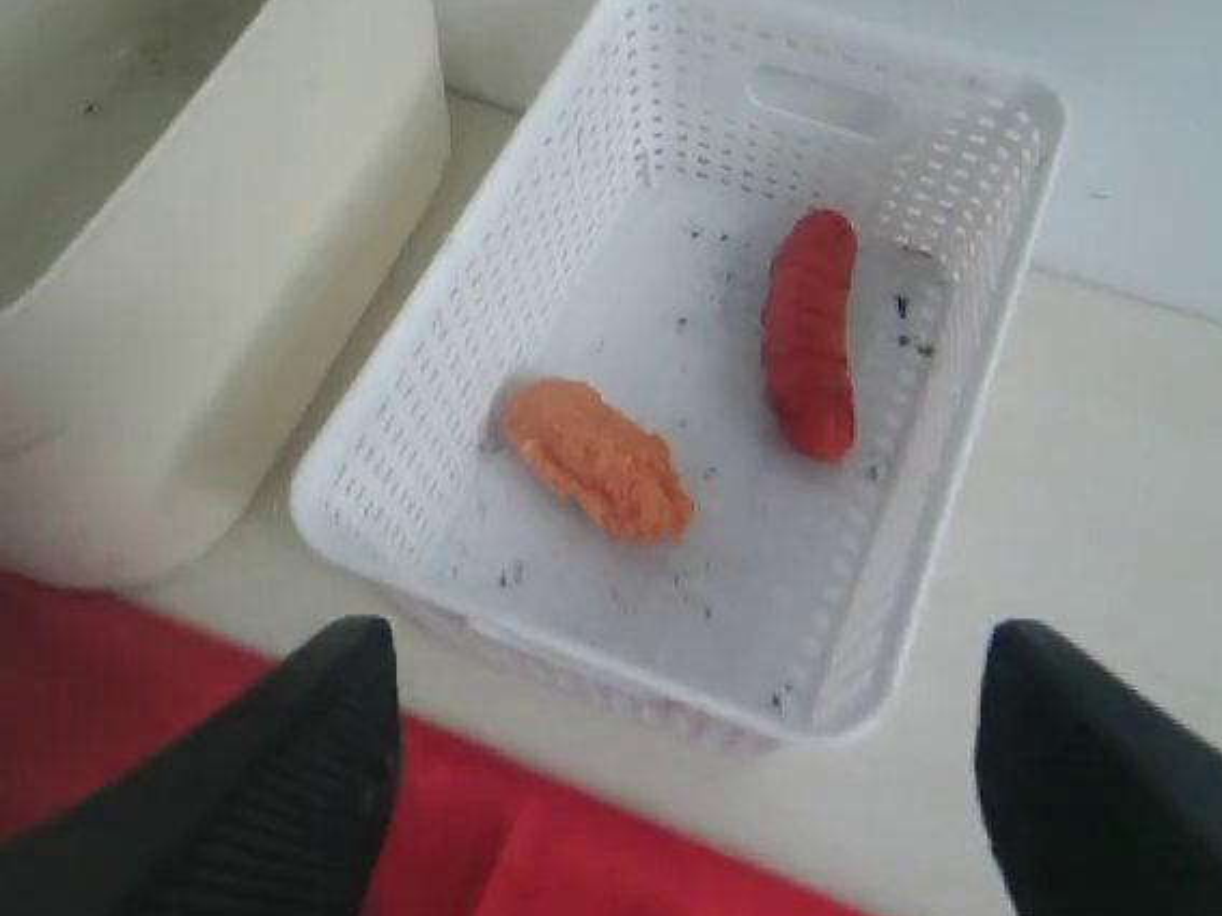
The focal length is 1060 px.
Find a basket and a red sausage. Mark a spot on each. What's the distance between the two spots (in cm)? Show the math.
Basket: at (705, 113), depth ≈ 37.2 cm
Red sausage: at (811, 270), depth ≈ 35.9 cm
Gap across the image ≈ 6.7 cm
Depth gap = 37.2 - 35.9 = 1.3 cm
Distance = sqrt(gap across the image^2 + depth gap^2) = sqrt(6.7^2 + 1.3^2) = 6.8 cm
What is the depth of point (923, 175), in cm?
35.7
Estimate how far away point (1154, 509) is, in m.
0.35
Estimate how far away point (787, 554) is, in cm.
33.2
